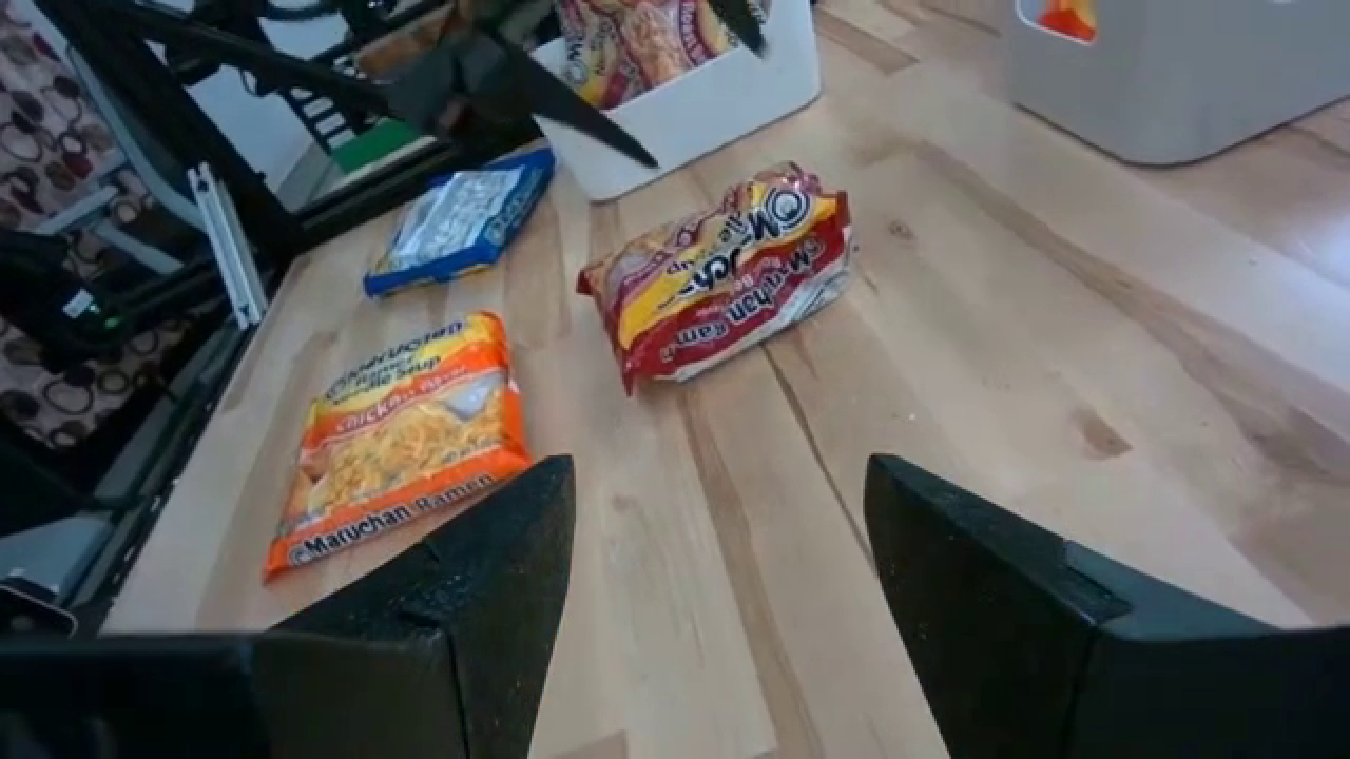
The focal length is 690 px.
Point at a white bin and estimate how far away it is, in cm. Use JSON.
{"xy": [743, 91], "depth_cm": 44.1}
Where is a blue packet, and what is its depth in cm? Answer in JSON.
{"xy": [460, 222], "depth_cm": 49.0}
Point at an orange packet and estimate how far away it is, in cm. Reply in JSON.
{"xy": [414, 424], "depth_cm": 31.9}
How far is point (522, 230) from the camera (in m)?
0.495
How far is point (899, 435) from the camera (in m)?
0.244
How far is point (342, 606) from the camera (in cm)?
6.2
